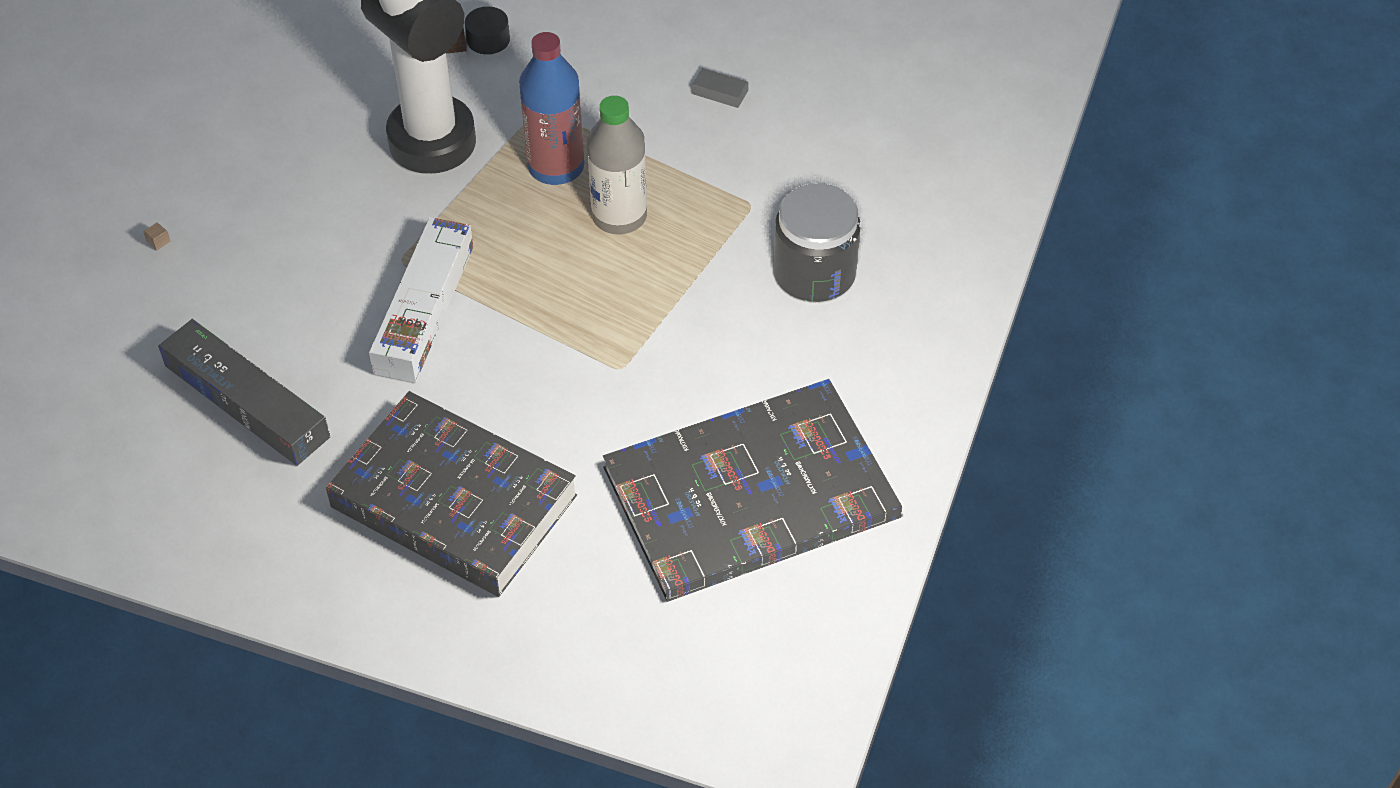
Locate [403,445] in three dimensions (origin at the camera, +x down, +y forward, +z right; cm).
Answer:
(5.0, 198.5, -29.0)

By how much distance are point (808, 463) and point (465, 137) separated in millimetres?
562

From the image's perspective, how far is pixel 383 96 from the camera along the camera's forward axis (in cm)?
231.9

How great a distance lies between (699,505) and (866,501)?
16.1 cm

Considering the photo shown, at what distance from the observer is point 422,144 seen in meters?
2.23

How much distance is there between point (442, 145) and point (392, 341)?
0.912 ft

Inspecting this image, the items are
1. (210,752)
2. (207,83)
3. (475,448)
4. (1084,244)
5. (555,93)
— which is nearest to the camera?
(475,448)

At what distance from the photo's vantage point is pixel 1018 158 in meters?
2.26

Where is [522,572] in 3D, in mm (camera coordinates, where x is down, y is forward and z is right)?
(170, 1938, -169)

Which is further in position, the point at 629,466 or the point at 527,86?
the point at 527,86

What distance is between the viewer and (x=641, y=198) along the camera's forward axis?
7.106ft

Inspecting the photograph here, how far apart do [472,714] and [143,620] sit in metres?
0.95

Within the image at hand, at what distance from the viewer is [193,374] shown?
2.04 metres

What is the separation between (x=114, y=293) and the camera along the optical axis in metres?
2.15

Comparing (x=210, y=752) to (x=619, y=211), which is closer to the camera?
(x=619, y=211)

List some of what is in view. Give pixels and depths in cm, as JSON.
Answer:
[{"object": "cap", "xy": [487, 30], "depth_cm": 234.3}, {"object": "book", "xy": [453, 492], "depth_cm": 195.2}]

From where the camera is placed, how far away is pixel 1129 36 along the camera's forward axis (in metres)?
3.30

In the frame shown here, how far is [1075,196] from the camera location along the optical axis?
121.74 inches
